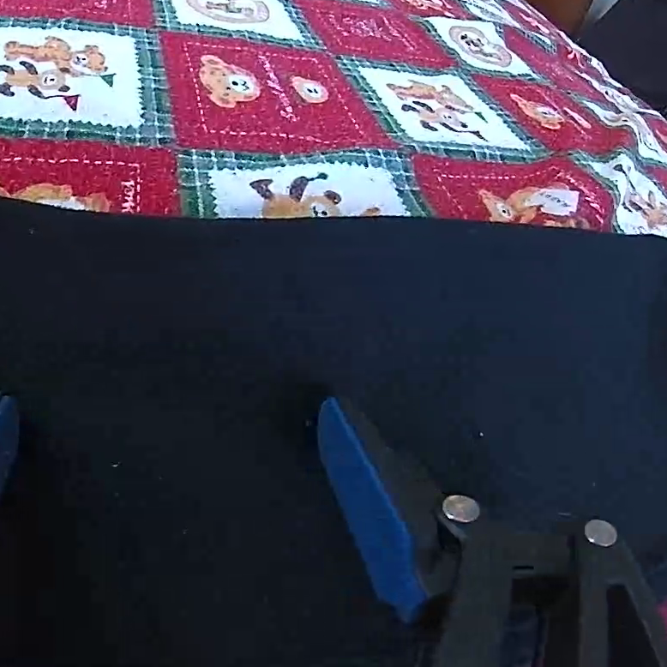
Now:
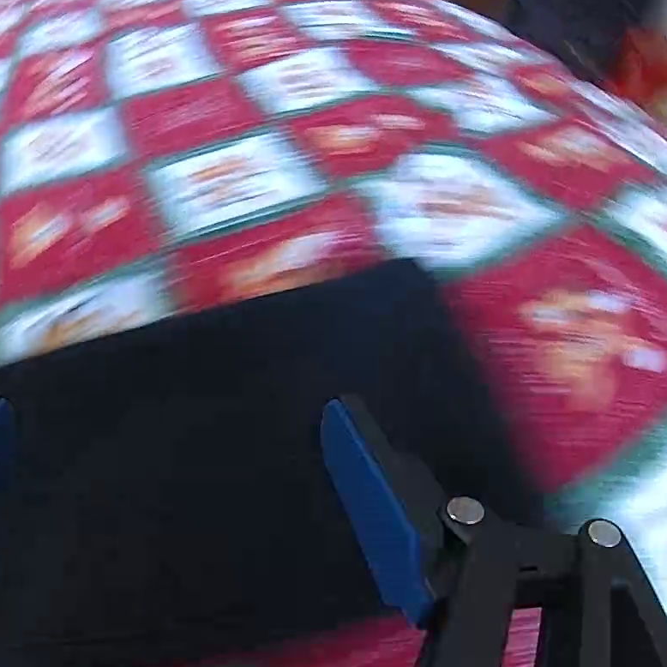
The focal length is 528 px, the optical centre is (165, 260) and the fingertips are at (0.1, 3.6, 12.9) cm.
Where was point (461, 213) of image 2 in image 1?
[659, 219]
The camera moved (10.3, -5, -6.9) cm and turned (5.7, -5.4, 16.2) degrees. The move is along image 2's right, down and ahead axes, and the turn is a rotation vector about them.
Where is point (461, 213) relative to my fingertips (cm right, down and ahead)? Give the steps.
Same point in image 1: (659, 219)
Lens distortion: too large to triangulate
Estimated depth ≈ 22.2 cm
Right of the camera ≈ 14.1 cm
Down from the camera ≈ -2.2 cm
Offset = (right, down, depth) - fingertips = (14.1, -2.2, 22.2) - (0.1, 3.6, 12.9) = (14.0, -5.8, 9.3) cm
Would closing now pinch that exact spot? no
